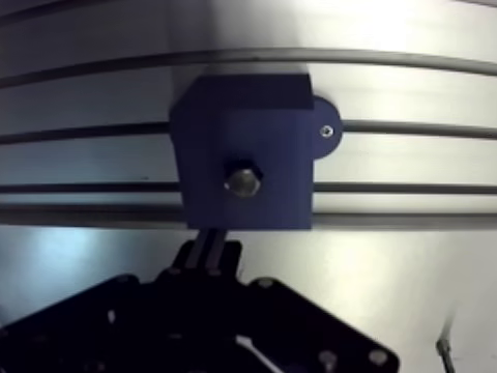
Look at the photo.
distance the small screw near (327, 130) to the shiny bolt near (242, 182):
87 millimeters
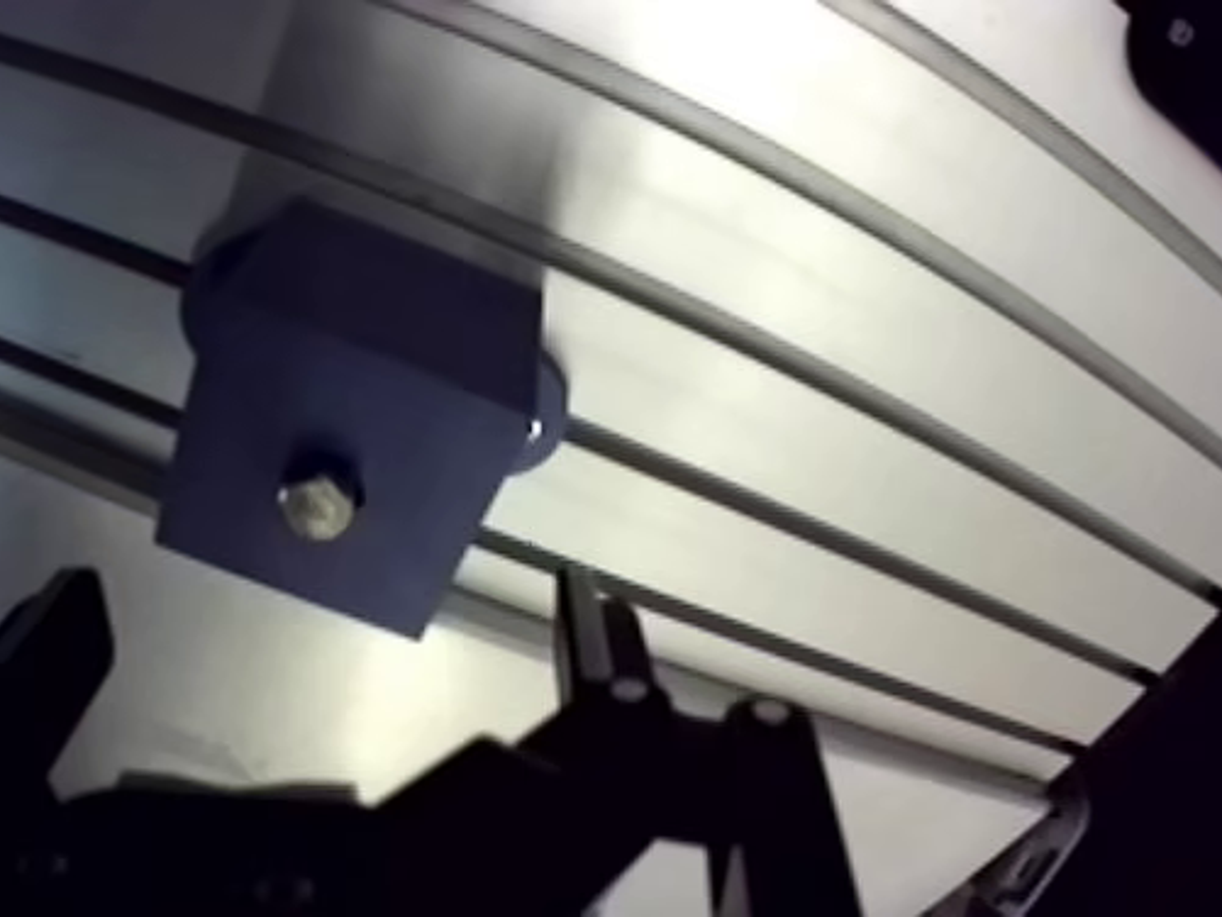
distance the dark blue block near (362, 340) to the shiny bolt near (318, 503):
38 millimeters
